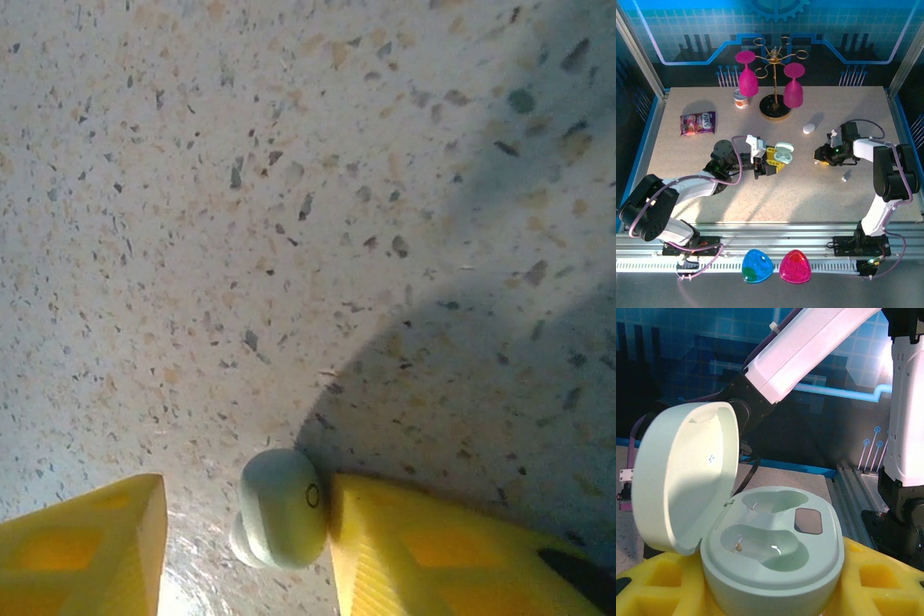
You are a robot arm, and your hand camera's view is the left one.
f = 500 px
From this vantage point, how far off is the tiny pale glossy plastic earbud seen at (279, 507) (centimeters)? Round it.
9 centimeters
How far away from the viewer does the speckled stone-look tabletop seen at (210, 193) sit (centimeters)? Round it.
10 centimeters
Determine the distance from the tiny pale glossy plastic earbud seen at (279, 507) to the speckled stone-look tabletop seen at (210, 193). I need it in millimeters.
60 millimeters
